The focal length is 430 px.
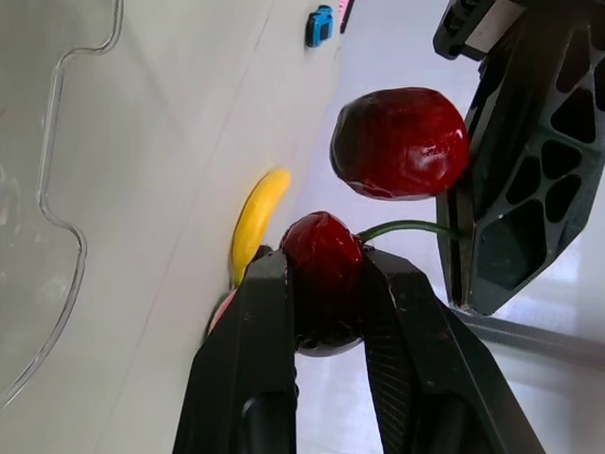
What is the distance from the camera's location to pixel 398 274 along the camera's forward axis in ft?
0.276

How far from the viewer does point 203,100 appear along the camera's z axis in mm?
342

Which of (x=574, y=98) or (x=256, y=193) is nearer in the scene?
(x=574, y=98)

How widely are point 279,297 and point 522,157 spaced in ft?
0.199

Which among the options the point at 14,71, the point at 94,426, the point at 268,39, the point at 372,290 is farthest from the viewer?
the point at 268,39

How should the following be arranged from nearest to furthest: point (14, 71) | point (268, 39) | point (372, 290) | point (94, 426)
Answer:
point (372, 290)
point (14, 71)
point (94, 426)
point (268, 39)

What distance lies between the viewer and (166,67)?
0.281 meters

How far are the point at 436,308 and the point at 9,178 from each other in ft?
0.622

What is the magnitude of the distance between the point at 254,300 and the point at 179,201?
0.284m

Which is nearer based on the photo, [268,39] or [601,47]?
[601,47]

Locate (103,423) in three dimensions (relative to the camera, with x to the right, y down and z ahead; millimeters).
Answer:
(-142, 140, 296)

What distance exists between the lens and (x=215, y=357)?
2.50 inches

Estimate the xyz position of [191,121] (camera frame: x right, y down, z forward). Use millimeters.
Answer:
(-87, -83, 331)

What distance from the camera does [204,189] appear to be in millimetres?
381

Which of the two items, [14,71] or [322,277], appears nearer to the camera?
[322,277]

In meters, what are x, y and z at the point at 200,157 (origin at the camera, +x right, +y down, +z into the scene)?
(-0.087, -0.059, 0.360)

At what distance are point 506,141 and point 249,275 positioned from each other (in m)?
0.064

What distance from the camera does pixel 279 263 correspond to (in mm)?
90

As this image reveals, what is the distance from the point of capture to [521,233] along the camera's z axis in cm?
9.6

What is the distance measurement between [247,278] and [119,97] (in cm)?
20.3

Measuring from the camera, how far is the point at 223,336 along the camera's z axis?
6.6 cm

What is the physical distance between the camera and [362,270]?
9.2 centimetres

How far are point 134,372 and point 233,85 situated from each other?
10.32 inches
